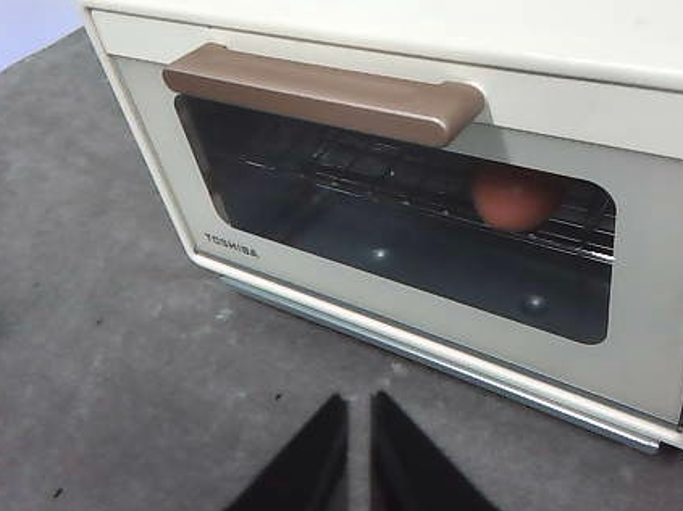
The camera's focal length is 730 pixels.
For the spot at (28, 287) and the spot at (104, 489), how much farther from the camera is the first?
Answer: 5.3 in
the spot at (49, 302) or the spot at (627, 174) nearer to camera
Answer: the spot at (627, 174)
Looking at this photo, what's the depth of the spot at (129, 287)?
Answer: 19.6 in
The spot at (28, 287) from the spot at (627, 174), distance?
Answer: 16.6 in
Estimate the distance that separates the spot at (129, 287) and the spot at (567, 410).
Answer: 11.8 in
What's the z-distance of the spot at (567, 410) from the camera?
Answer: 13.4 in
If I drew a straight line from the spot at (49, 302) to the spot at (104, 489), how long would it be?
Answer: 6.6 in
